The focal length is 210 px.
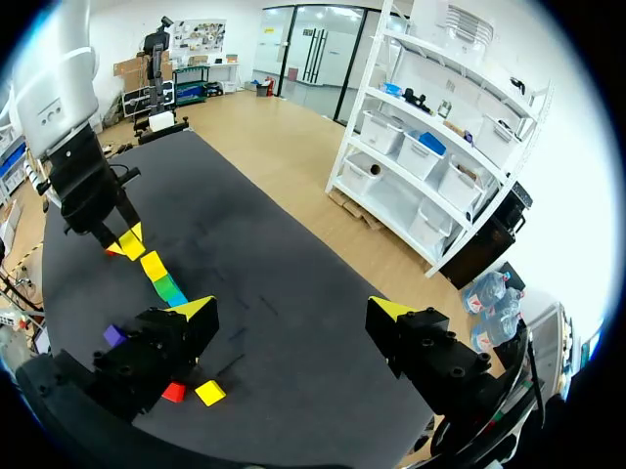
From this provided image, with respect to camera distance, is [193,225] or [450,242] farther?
[450,242]

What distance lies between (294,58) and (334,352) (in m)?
4.004

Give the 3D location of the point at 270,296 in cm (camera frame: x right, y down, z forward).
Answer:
(-5.2, 12.1, 34.8)

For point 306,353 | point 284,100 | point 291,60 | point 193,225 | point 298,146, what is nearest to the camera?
point 306,353

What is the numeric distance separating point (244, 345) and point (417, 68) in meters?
1.890

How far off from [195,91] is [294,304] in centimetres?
363.9

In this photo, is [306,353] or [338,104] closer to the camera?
[306,353]

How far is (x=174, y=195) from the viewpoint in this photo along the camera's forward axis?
0.455 meters

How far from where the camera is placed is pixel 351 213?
1.635 m

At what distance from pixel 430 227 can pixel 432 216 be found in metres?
0.118

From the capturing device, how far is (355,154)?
1555 mm

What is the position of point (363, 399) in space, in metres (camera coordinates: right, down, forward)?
(0.106, 0.286, 0.244)

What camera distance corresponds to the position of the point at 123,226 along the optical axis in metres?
0.361

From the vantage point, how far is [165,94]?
1939 millimetres

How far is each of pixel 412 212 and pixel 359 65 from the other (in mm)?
2317

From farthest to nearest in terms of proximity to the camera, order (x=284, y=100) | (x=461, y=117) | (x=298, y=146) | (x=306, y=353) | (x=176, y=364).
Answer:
(x=284, y=100)
(x=298, y=146)
(x=461, y=117)
(x=306, y=353)
(x=176, y=364)

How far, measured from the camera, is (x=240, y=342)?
0.283 m

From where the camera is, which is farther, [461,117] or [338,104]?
[338,104]

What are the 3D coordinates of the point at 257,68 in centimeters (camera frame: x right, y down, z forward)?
(-87.2, -328.7, 327.4)

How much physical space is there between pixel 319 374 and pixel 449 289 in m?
1.550

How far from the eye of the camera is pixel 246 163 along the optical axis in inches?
71.47

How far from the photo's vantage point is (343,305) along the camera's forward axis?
1.185 feet

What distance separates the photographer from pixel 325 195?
1.717 m
